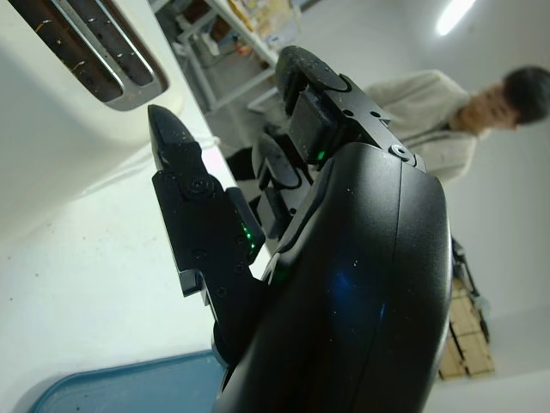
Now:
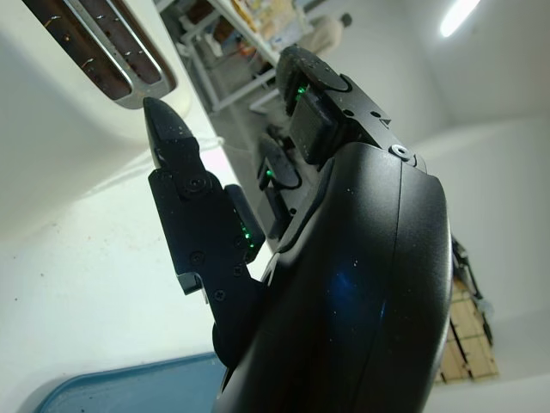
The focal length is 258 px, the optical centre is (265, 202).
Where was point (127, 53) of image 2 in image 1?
[119, 55]
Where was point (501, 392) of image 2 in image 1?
[498, 389]
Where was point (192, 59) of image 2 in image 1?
[189, 59]
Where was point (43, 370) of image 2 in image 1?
[38, 368]
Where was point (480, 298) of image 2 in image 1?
[477, 295]
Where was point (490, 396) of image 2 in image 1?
[487, 392]
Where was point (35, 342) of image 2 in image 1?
[31, 341]
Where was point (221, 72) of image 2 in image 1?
[218, 71]
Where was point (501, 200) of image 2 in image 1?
[497, 198]
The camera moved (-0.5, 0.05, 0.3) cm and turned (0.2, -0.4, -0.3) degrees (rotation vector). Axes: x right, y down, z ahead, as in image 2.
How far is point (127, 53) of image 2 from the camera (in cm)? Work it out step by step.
Match in image 1: (119, 55)
Lens distortion: small
Corrected for the turn = (119, 55) rotated by (-0.2, 0.4, 0.3) degrees = (122, 56)
Shift in x = 122 - 127 = -5 px, too small to triangulate
Estimated depth ≈ 17.4 cm
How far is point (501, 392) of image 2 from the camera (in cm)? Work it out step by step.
Match in image 1: (498, 389)
Lens distortion: too large to triangulate
Estimated depth ≈ 232.0 cm
